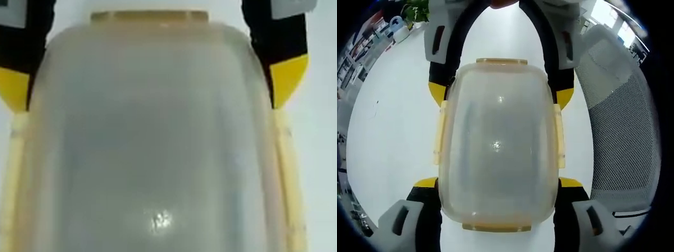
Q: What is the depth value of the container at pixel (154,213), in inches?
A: 4.0 inches
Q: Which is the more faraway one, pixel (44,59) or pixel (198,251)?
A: pixel (44,59)
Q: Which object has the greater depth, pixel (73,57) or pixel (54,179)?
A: pixel (73,57)
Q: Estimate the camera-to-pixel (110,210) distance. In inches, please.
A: 4.0 inches
